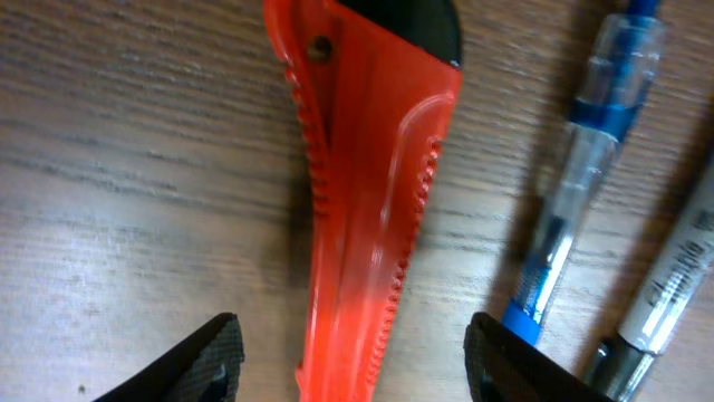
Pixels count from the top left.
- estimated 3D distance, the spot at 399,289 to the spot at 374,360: 0.03 meters.
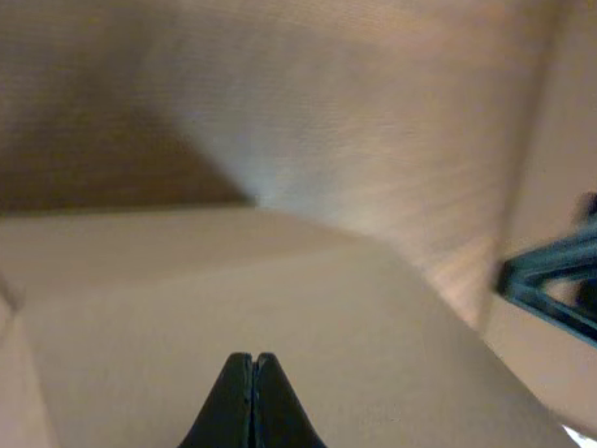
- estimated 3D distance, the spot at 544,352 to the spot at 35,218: 0.97 meters.
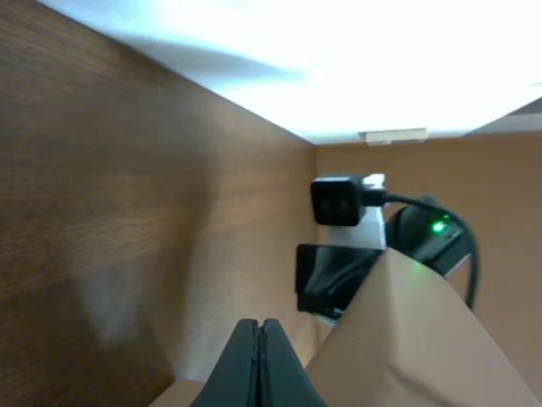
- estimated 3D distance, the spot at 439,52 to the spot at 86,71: 0.26 meters.
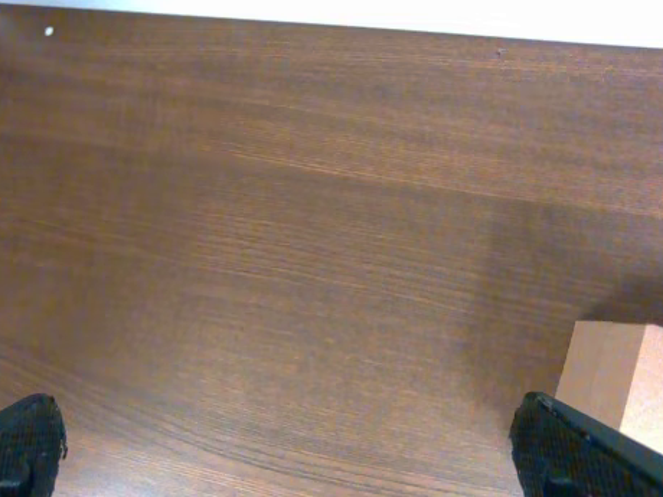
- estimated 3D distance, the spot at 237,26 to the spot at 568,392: 0.44 meters.
